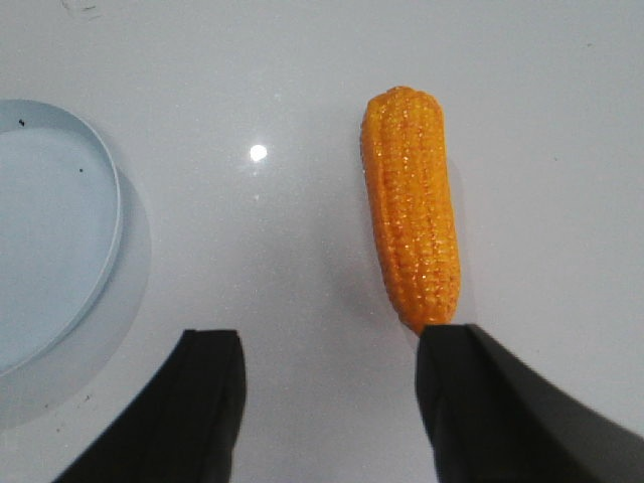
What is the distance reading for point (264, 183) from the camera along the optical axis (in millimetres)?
305

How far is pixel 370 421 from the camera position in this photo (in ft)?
0.822

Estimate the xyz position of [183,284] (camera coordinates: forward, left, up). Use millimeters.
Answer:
(288, 78, -31)

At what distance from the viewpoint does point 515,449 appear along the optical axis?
78mm

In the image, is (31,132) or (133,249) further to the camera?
(31,132)

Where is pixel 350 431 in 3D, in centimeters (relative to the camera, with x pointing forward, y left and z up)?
(25.0, -1.6, -10.1)

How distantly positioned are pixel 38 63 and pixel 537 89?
0.343m

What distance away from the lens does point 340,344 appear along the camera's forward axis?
26.6 centimetres

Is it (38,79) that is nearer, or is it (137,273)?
(137,273)

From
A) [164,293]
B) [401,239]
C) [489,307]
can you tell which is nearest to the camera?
[401,239]

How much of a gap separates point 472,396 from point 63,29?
0.397m

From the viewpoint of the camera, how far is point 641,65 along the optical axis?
304mm

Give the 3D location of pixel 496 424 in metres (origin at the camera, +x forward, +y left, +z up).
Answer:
(0.083, -0.029, -0.032)

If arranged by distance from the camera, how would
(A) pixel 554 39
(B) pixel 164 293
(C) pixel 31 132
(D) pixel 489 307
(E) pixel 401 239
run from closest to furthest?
(E) pixel 401 239
(D) pixel 489 307
(B) pixel 164 293
(A) pixel 554 39
(C) pixel 31 132

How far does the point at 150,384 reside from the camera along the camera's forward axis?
0.090 m

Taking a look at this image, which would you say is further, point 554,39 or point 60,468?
point 554,39

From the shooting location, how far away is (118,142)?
32.8 centimetres

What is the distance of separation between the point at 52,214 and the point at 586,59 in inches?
13.63

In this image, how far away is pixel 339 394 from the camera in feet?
0.842

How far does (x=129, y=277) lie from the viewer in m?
0.293

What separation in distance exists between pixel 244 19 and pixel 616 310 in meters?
0.296

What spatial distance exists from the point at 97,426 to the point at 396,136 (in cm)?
22.0

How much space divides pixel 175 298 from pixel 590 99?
0.893 ft
